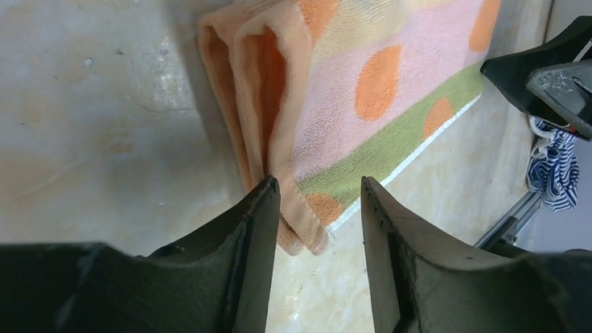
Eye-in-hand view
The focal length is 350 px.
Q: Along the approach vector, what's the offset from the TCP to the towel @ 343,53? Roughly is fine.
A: ~0.05 m
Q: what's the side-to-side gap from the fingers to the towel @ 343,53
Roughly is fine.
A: 0.01 m to the right
